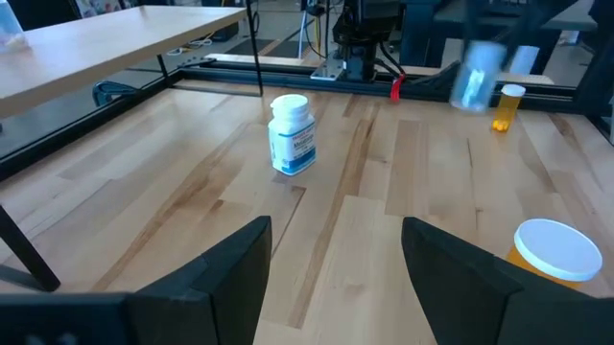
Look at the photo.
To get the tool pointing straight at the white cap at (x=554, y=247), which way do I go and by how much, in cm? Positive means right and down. (14.4, 5.3)
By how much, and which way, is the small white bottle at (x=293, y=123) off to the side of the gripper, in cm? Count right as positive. -2.9
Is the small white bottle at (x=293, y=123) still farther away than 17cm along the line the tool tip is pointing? Yes.
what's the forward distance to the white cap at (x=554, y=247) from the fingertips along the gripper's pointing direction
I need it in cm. 7.0
